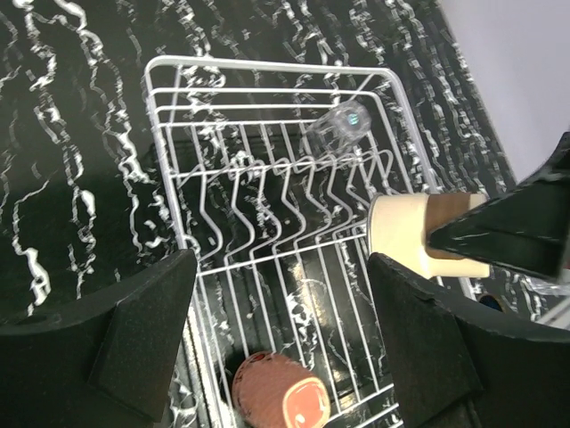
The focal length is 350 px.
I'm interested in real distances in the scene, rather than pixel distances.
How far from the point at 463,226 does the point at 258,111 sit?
322 mm

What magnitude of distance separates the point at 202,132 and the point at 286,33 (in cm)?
23.3

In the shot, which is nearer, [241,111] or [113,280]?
[113,280]

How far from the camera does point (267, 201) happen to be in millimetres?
444

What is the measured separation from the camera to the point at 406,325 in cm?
10.6

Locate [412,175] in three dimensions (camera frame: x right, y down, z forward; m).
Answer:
(0.210, -0.070, 0.575)

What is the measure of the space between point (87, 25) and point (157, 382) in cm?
44.7

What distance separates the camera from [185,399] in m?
0.345

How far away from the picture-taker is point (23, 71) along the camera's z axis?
0.359m

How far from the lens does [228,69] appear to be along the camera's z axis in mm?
471

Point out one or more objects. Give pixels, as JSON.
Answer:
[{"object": "clear glass", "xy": [340, 125]}]

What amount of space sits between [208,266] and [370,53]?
473 millimetres

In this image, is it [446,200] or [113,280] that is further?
[113,280]

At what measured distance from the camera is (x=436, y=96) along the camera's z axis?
66.1 centimetres

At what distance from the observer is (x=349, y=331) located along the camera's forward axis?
44.7 centimetres

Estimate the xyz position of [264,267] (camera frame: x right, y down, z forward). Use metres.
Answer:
(-0.027, 0.060, 0.419)

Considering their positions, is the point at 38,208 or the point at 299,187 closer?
the point at 38,208

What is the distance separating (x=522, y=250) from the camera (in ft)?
0.695
